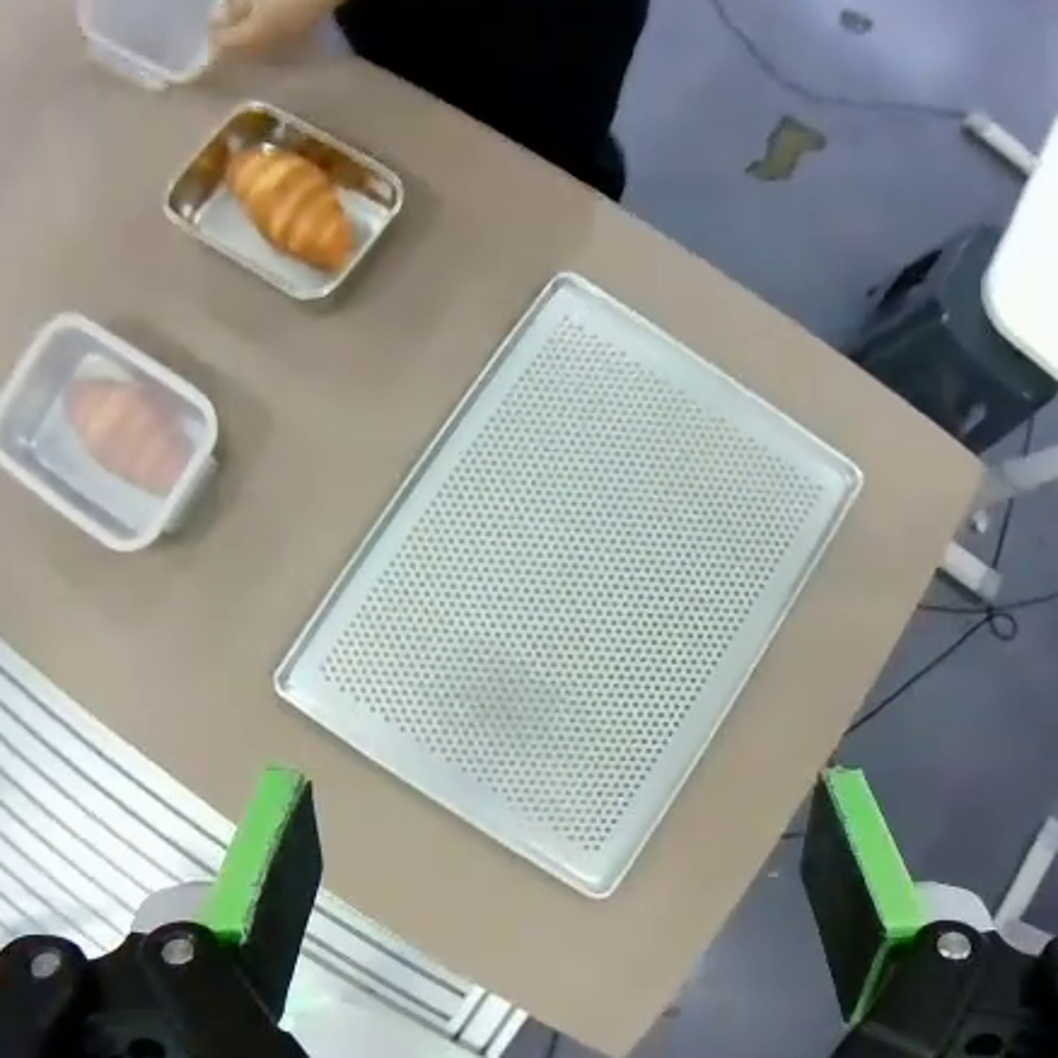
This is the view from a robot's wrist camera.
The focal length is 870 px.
1. What are the coordinates, in m, of the bread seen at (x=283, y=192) in a camera-centered frame with axes x right, y up, z forward?
(-0.222, 0.288, 0.646)
